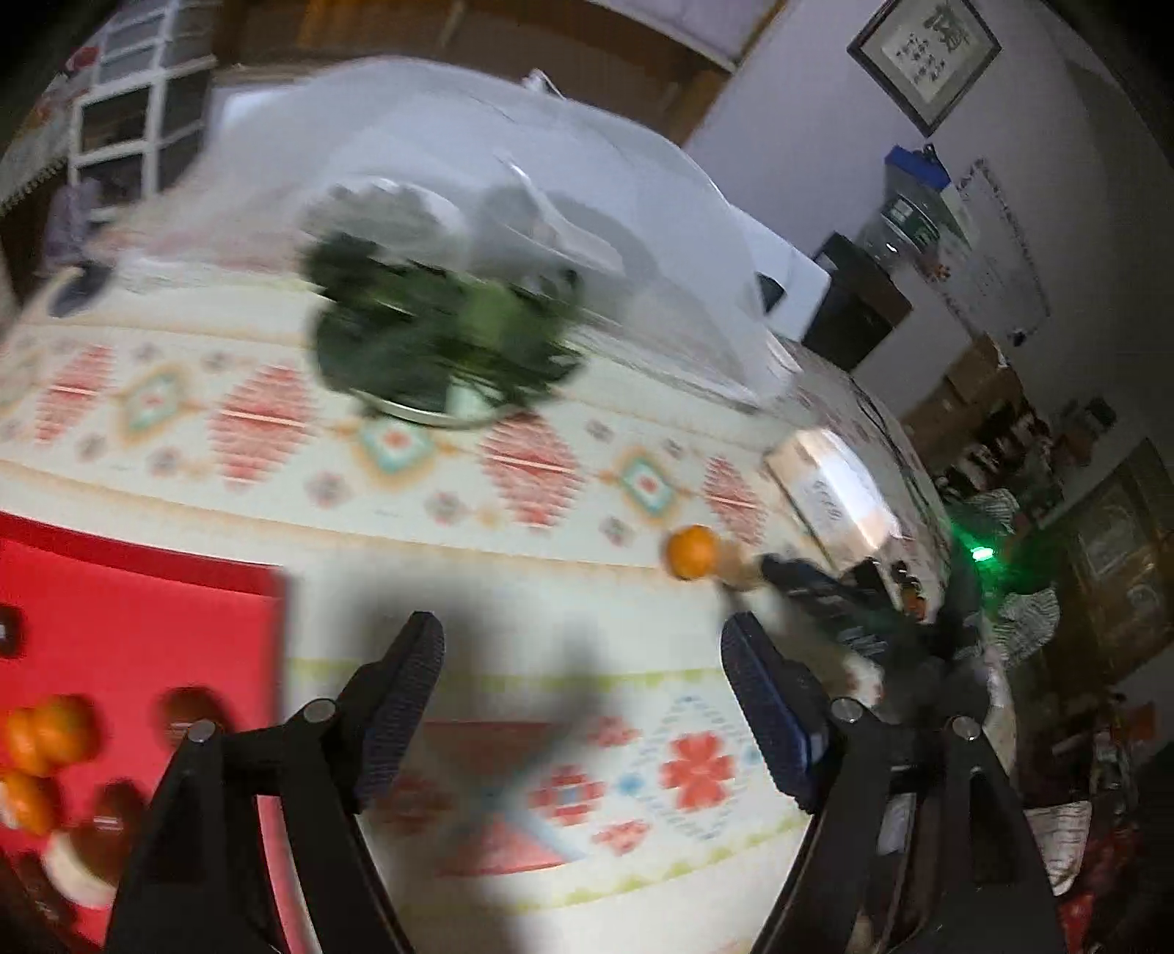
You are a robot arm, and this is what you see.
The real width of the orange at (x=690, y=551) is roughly 3.4 cm.
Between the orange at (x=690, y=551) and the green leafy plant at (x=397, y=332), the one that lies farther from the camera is the orange.
